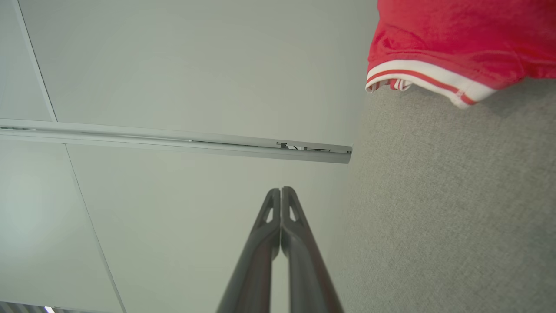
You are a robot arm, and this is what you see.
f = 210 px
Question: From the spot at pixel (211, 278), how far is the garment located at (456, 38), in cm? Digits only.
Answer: 115.3

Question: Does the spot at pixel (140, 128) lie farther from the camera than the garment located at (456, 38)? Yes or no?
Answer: Yes.

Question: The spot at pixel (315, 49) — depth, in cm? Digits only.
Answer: 61.1

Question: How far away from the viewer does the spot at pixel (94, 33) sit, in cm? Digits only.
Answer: 59.3

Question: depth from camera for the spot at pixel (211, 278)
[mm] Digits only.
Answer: 1023

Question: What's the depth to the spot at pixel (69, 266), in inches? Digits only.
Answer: 40.4

